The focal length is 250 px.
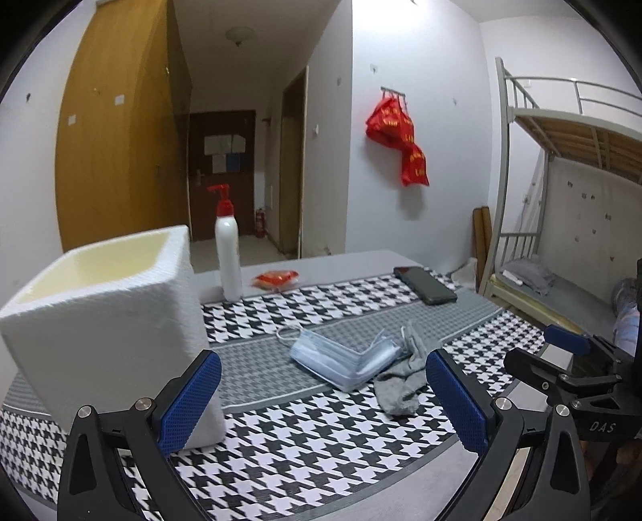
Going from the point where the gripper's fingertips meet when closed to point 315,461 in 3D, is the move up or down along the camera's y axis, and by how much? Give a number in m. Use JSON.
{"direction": "down", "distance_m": 0.120}

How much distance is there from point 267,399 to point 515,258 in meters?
1.98

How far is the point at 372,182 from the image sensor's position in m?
1.42

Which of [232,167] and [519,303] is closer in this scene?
[519,303]

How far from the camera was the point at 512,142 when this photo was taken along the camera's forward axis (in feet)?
4.99

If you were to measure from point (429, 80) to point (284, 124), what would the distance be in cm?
169.6

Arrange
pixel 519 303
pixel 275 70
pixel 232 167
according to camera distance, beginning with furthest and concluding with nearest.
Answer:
pixel 232 167 → pixel 275 70 → pixel 519 303

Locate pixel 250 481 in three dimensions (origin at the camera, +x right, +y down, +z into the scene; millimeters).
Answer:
(-58, 163, 143)

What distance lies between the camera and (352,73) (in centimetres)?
108.7

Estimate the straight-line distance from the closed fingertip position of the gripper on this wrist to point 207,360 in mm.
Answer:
61

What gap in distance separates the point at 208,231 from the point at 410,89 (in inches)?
132.14

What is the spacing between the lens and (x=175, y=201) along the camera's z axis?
231.6 cm

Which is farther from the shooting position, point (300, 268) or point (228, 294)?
point (300, 268)

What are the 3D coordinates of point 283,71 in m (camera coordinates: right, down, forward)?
(-0.485, -2.554, 2.216)

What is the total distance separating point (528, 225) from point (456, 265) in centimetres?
83.1

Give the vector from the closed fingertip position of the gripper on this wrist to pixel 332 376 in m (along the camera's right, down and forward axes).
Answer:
(0.011, 0.069, 0.118)

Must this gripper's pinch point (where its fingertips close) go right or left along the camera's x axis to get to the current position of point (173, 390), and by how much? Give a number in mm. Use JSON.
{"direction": "left", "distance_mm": 55}

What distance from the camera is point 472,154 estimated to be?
1675mm

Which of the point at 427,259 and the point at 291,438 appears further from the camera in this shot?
the point at 427,259

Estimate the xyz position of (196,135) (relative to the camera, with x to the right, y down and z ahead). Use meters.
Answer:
(-1.883, -2.146, 2.871)

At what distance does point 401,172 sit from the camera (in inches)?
57.80

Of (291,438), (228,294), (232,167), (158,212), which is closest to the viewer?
(291,438)

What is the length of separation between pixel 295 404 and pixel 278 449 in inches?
2.20

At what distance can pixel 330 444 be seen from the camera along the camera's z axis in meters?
0.18

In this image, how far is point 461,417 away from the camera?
2.76 inches

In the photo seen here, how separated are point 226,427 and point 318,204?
1759 mm

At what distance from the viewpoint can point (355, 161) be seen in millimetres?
1326
